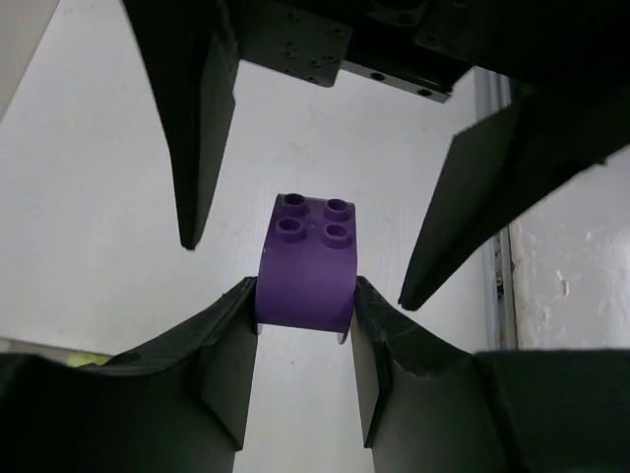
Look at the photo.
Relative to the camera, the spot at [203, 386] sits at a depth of seven centimetres.
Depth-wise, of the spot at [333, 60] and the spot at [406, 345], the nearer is the spot at [406, 345].
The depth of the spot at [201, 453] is eight centimetres.
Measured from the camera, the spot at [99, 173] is fifty-three centimetres away.
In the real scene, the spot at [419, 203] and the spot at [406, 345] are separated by forty-four centimetres, point to point.
